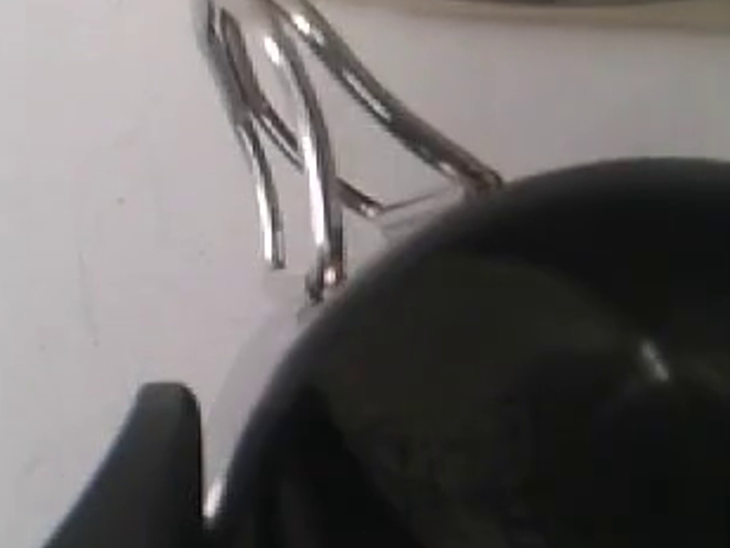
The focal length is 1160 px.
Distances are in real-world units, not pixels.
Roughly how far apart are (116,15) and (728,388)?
0.113 meters

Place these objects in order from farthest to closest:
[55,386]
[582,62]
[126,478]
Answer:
[582,62]
[55,386]
[126,478]

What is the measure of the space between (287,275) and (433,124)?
40 millimetres

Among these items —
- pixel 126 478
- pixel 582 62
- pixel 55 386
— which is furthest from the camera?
pixel 582 62

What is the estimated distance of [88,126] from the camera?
194 millimetres

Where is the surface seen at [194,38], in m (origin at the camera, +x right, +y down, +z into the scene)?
(-0.029, -0.041, 0.198)

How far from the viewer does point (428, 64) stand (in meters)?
0.211

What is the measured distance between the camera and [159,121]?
19.6 cm

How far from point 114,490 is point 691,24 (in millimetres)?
149

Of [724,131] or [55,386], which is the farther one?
[724,131]

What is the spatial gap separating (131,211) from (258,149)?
2.4 centimetres

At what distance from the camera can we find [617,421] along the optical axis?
6.06 inches

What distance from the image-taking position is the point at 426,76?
0.211 metres

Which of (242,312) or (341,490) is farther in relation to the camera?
(242,312)

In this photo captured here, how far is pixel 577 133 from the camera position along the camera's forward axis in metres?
0.213

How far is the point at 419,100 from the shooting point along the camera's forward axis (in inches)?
8.27

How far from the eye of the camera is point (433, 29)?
0.212 metres

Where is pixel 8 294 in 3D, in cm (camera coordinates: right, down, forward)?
(-5.9, 0.4, 18.9)

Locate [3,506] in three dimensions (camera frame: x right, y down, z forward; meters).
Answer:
(-0.058, 0.037, 0.186)

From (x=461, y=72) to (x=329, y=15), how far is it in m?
0.026

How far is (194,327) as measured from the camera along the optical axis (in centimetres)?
19.4

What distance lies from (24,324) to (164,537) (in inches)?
4.36

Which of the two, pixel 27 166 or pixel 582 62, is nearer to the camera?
pixel 27 166
